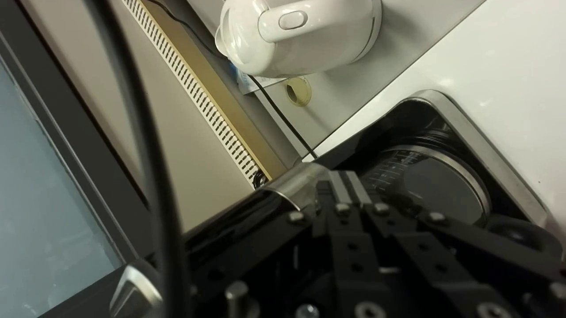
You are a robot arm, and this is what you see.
**How far does point column 296, row 15 lie from the point of view of this shot? Roughly is fine. Tell me briefly.**
Roughly 37 centimeters.

**Find the depth of point column 465, row 173. Roughly is fine. Tell me briefly.**
I'd say 32 centimeters.

**Give me the range from the camera to point column 204, row 270. Roughly is fine. Tell me briefly.**
9 centimeters.

**Is it point column 55, row 91 or point column 238, row 294 that's farther from the camera? Tell me briefly.**
I'd go with point column 55, row 91.

